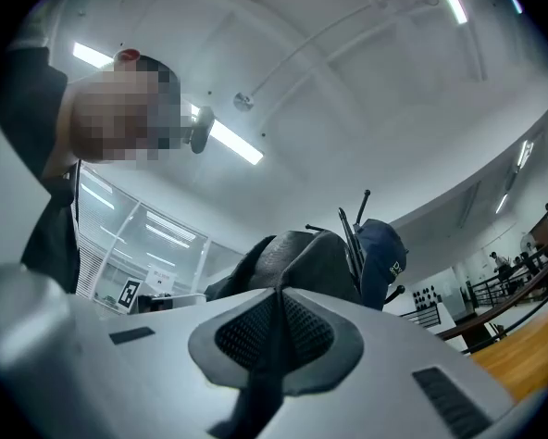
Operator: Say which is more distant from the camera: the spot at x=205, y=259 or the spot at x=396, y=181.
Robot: The spot at x=205, y=259, by depth.
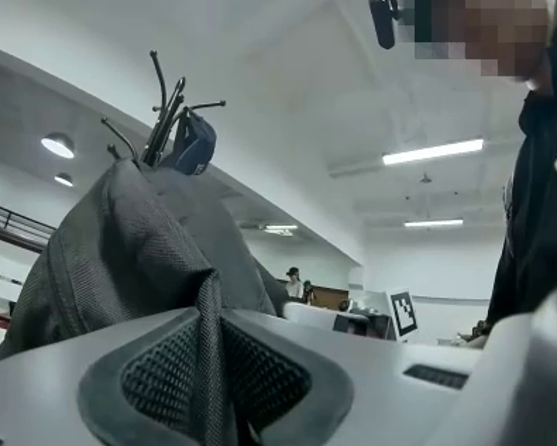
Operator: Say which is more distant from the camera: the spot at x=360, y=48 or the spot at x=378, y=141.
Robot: The spot at x=378, y=141, by depth.
